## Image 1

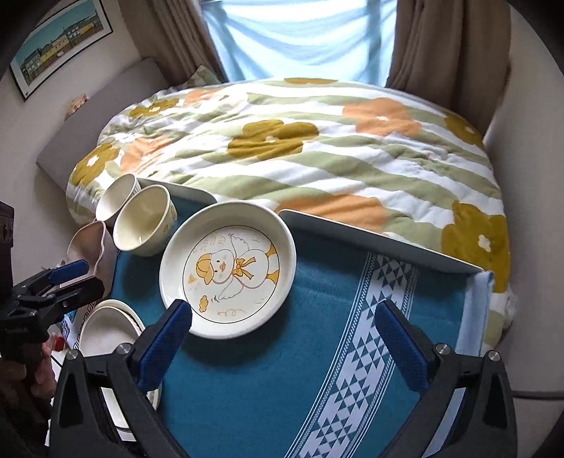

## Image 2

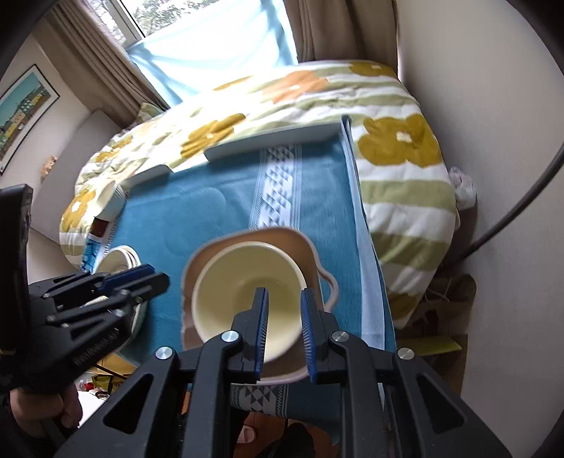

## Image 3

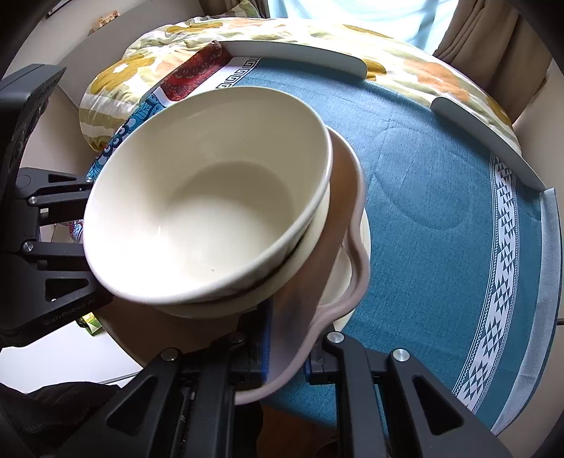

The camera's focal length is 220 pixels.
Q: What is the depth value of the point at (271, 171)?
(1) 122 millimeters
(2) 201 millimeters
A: 1
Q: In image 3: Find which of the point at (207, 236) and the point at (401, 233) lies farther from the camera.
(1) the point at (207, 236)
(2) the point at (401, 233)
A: 2
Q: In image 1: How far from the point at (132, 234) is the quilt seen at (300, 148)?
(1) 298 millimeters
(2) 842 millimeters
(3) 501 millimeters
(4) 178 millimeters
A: 3
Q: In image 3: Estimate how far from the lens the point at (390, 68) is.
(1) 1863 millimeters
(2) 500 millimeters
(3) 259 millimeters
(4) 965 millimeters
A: 2
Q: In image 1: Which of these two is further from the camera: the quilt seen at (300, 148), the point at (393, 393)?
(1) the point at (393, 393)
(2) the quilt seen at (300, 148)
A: 2
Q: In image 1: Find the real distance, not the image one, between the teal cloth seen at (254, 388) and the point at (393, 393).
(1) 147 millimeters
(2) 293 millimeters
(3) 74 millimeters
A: 1
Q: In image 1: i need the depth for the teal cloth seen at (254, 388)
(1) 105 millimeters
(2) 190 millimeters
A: 2
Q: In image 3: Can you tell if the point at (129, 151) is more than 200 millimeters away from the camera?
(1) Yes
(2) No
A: 2
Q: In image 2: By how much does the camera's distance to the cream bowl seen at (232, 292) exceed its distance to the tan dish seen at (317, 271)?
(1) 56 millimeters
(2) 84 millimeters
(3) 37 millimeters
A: 3
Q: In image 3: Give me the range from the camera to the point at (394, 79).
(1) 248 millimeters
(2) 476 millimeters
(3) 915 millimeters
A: 2
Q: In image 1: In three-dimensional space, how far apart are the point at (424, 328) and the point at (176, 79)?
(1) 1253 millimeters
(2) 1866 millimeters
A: 2
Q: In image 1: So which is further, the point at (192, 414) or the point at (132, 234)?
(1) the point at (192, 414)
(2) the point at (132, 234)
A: 2
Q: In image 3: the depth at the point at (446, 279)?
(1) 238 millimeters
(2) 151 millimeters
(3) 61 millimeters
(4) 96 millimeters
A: 2
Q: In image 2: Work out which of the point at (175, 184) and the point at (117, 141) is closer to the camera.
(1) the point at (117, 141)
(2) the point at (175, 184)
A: 2
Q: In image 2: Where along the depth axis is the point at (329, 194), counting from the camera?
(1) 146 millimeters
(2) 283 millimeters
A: 2
